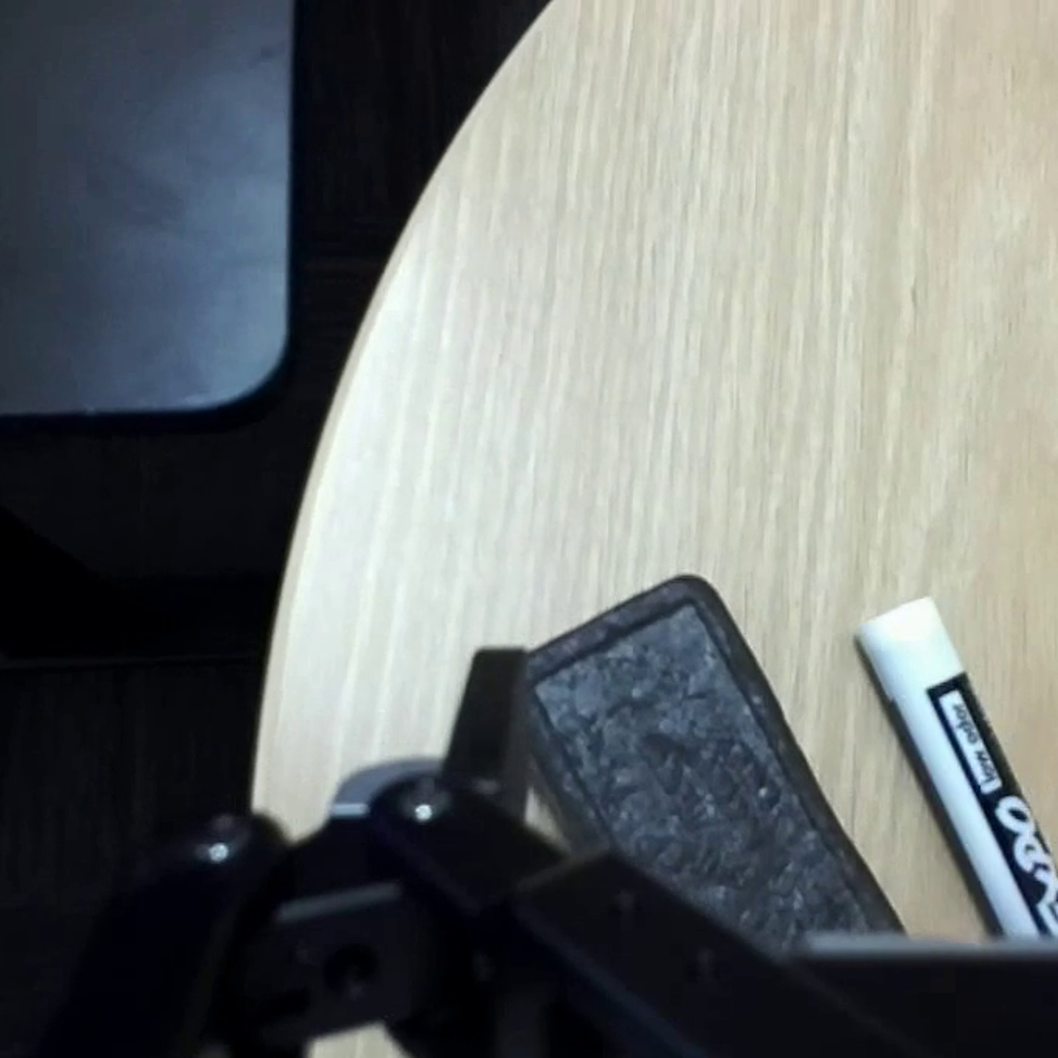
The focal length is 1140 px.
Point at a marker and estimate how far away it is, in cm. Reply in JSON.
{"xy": [908, 646], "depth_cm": 25.3}
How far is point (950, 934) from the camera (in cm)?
25.2
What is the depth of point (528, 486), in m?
0.266
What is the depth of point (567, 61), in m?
0.294
